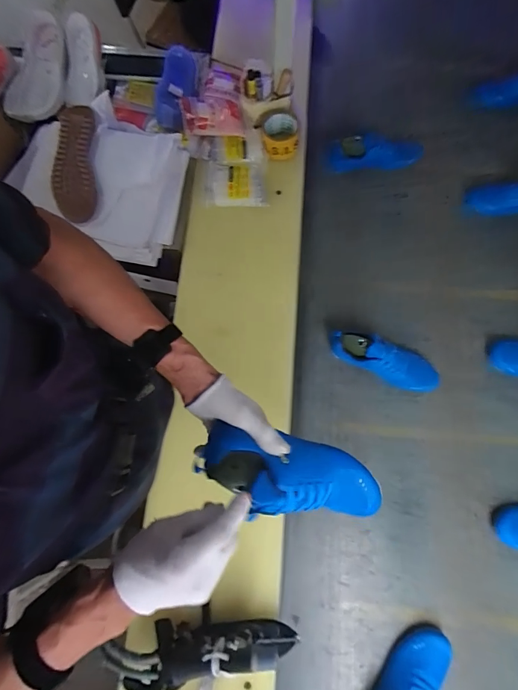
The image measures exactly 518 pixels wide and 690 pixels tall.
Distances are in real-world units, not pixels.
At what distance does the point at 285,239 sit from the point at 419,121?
628 mm

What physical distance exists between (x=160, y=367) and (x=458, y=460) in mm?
680

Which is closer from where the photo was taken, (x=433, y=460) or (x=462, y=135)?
(x=433, y=460)

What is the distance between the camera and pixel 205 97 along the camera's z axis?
90.4cm

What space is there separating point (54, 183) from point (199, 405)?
2.377 feet

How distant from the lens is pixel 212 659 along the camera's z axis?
555mm

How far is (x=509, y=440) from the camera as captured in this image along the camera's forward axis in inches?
31.46

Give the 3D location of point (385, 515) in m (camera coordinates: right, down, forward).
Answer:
(0.262, 0.354, 0.757)

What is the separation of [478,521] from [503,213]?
2.430ft

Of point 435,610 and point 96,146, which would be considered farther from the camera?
point 96,146

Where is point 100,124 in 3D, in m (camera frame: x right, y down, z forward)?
(-0.385, -0.535, 0.884)

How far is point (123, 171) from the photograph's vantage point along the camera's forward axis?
0.839m

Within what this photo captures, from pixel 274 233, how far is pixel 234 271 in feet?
0.447

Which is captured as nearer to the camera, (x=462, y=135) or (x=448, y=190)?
(x=448, y=190)

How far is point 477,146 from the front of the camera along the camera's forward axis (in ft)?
3.520

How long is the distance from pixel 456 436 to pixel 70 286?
0.802 metres

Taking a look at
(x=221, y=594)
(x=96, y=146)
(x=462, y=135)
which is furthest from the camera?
(x=462, y=135)

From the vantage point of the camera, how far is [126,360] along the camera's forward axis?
46.2 centimetres

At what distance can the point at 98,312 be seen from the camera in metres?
0.433

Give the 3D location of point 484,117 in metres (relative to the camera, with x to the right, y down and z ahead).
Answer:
(0.675, -0.680, 1.091)

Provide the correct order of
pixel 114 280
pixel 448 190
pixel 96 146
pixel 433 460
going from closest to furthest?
1. pixel 114 280
2. pixel 433 460
3. pixel 96 146
4. pixel 448 190

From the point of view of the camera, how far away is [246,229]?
89.8cm

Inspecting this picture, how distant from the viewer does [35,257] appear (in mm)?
351
